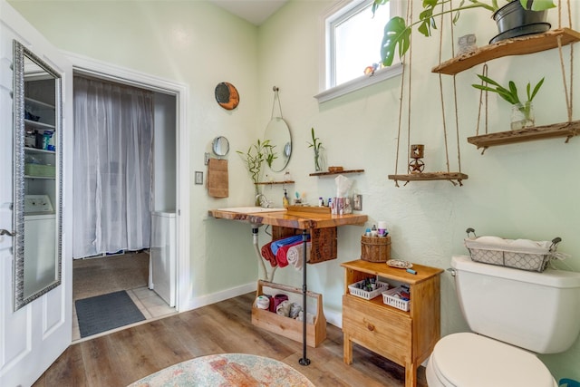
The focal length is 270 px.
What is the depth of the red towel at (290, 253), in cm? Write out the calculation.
Opposite edges: (275, 256), (302, 256)
Actual size ~ 20.1 cm
Size in pixels = 302 - 275 = 27 px
Distance from the camera = focal length * actual size / size in pixels = 270 * 20.1 / 27 = 201.0 cm
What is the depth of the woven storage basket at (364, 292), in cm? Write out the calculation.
Opposite edges: (347, 287), (388, 289)
Actual size ~ 25.1 cm
Size in pixels = sqrt((388 - 347)**2 + (289 - 287)**2) = 41 px
Distance from the camera = focal length * actual size / size in pixels = 270 * 25.1 / 41 = 165.3 cm
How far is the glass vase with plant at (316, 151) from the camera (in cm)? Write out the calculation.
Opposite edges: (311, 127), (322, 171)
Actual size ~ 38.4 cm
Size in pixels = sqrt((322 - 311)**2 + (171 - 127)**2) = 45 px
Distance from the camera = focal length * actual size / size in pixels = 270 * 38.4 / 45 = 230.4 cm
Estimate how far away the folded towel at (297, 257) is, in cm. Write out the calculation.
Opposite edges: (298, 244), (298, 270)
Actual size ~ 18.8 cm
Size in pixels = 270 - 244 = 26 px
Distance from the camera = focal length * actual size / size in pixels = 270 * 18.8 / 26 = 195.2 cm
